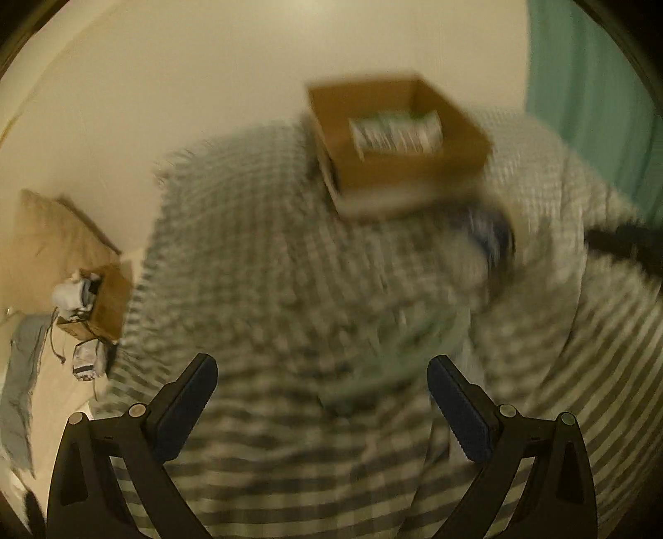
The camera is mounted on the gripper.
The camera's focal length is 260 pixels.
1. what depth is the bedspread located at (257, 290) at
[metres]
0.251
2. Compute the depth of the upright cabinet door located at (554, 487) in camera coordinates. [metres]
Not visible.
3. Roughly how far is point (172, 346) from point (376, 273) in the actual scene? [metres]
0.217
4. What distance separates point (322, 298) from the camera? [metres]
0.232
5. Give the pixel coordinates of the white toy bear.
Not found.
